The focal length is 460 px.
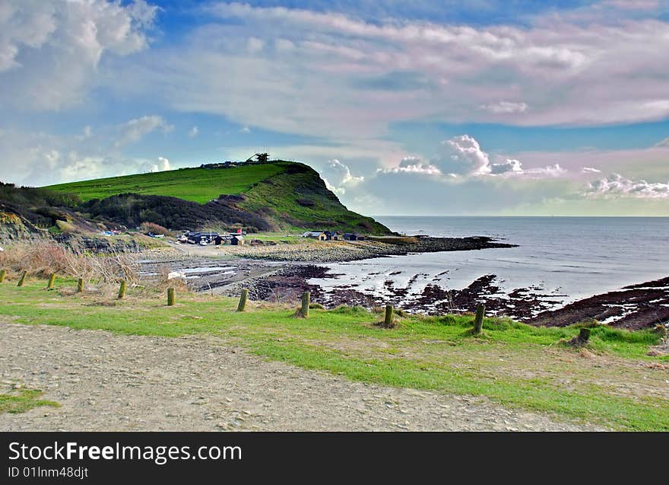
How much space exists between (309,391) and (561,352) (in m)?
8.07

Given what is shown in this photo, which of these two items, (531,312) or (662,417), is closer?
(662,417)

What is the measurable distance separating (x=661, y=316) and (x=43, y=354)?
29.6 metres

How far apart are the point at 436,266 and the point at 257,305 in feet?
137

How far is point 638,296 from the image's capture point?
114 feet

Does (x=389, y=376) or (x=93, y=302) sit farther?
(x=93, y=302)

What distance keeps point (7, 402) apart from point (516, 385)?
370 inches

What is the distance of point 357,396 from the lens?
8562mm

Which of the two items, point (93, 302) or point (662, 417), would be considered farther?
point (93, 302)

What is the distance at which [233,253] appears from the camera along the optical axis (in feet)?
211

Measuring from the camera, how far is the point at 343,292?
3588 cm

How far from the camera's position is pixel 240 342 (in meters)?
12.8

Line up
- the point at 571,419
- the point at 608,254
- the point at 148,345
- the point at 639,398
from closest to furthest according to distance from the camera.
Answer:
the point at 571,419 < the point at 639,398 < the point at 148,345 < the point at 608,254

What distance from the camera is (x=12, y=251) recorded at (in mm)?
29141

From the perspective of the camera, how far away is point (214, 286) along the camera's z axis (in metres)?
36.5

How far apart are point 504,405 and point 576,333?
840 cm

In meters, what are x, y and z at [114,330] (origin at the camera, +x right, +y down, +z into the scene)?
(-6.64, 2.64, 13.89)

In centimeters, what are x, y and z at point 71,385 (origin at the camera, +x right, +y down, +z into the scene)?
(-494, 268, 864)

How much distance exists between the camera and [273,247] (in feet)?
244

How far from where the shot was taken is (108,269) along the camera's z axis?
918 inches

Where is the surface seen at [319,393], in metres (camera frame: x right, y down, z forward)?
(-0.28, 2.83, 8.65)

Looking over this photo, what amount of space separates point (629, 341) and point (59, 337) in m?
17.0
